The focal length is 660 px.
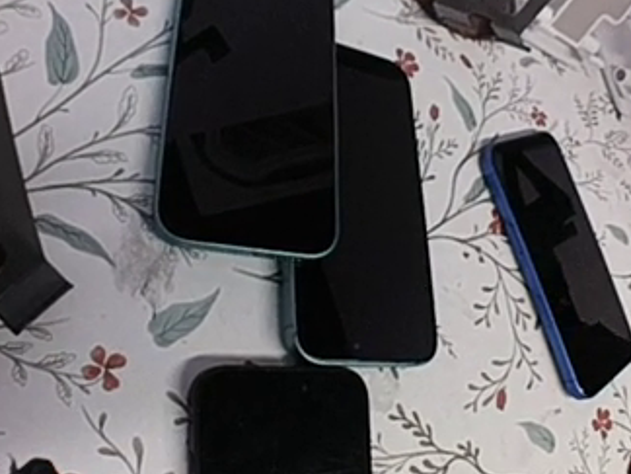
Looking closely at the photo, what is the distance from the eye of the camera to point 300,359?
254 millimetres

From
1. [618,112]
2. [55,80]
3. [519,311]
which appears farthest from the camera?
[618,112]

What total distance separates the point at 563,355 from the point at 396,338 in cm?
11.6

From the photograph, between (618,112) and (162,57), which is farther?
(618,112)

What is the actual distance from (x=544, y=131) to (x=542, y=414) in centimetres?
16.2

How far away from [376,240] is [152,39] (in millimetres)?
124

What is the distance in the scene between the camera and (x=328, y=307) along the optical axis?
0.26 metres

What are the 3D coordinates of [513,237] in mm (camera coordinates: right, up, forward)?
(102, -1, 334)

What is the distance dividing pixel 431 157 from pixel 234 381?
155 mm

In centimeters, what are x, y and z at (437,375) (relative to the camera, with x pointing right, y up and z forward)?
(5.3, -6.2, 28.8)

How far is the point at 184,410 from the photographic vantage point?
0.23m

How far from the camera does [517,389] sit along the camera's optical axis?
31.3cm

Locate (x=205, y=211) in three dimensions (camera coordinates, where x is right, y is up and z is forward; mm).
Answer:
(-40, 9, 237)

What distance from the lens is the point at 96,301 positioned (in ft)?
0.72

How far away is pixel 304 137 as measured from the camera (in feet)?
0.86

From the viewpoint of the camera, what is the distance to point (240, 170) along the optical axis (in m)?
0.25

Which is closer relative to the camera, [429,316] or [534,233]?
[429,316]

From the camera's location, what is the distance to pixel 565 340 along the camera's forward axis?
0.33 m

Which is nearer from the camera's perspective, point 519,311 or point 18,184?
point 18,184

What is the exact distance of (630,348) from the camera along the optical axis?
36.1 cm

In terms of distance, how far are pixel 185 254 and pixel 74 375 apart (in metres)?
0.06

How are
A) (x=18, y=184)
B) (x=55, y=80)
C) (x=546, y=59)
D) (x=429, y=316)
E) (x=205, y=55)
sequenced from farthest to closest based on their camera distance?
(x=546, y=59) → (x=429, y=316) → (x=205, y=55) → (x=55, y=80) → (x=18, y=184)

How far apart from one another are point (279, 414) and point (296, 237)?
6.6 cm
